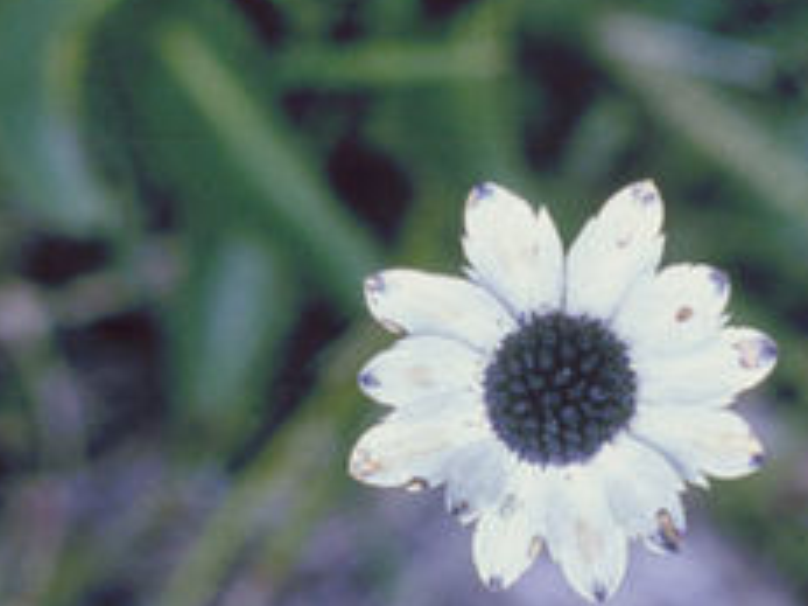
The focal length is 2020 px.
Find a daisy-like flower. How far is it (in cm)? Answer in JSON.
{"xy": [561, 387], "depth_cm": 13.6}
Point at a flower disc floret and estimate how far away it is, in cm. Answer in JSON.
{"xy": [561, 390], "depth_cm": 13.6}
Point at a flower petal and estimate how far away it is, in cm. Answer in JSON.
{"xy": [435, 306], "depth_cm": 13.5}
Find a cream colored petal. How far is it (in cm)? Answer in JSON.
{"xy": [708, 369], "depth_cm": 13.2}
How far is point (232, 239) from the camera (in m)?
0.19
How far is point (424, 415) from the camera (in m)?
0.14
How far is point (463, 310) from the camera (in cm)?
13.6
